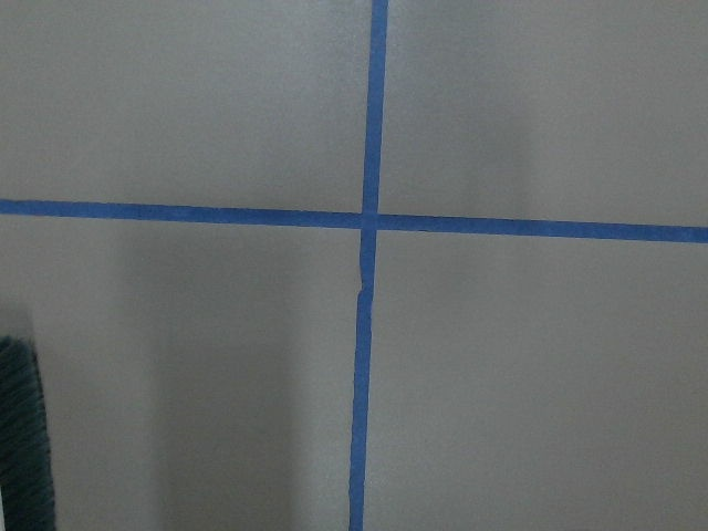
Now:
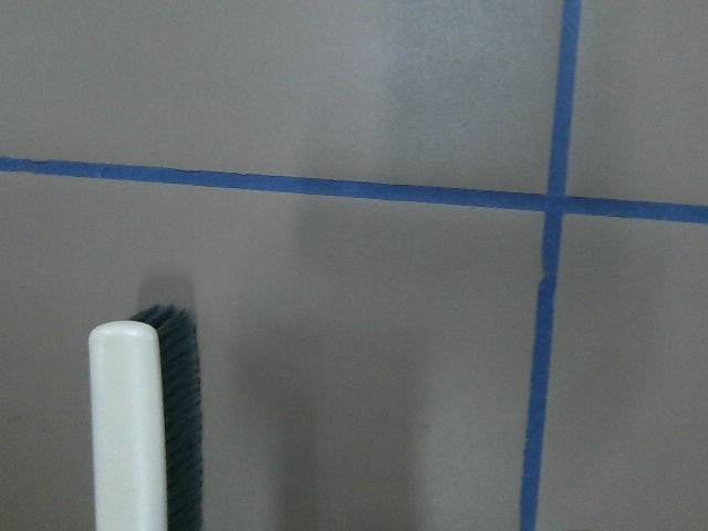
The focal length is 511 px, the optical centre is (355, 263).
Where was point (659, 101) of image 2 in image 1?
[454, 126]
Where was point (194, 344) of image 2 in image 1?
[34, 371]
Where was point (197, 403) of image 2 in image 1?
[42, 427]
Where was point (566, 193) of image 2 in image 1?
[379, 211]
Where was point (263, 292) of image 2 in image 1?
[101, 316]
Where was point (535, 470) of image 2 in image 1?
[363, 463]
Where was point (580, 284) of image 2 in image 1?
[393, 294]
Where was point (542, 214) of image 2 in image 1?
[358, 231]
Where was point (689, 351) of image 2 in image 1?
[488, 347]
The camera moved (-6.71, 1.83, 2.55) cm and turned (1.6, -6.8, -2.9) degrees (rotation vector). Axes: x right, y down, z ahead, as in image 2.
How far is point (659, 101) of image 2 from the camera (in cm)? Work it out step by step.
In image 1: (454, 126)
Lens distortion: small
With the camera's turn undone = (454, 126) rotated by (-1.6, 6.8, 2.9) degrees = (524, 144)
Parallax in x = 524 - 659 = -135 px
Pixels from centre = 524 - 355 = 169 px
Depth = (focal length × move right - pixels from centre × move ahead) / parallax = (511 × (-6.71) - 169 × 2.55) / (-135) = (-3428.81 - 430.95) / (-135) = -3859.76 / (-135) = 28.6 cm
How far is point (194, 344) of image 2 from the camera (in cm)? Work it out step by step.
In image 1: (34, 371)
Lens distortion: small
With the camera's turn undone = (34, 371) rotated by (-1.6, 6.8, 2.9) degrees = (107, 365)
Parallax in x = 107 - 194 = -87 px
Pixels from centre = 107 - 355 = -248 px
Depth = (focal length × move right - pixels from centre × move ahead) / parallax = (511 × (-6.71) - (-248) × 2.55) / (-87) = (-3428.81 - (-632.4)) / (-87) = -2796.41 / (-87) = 32.1 cm
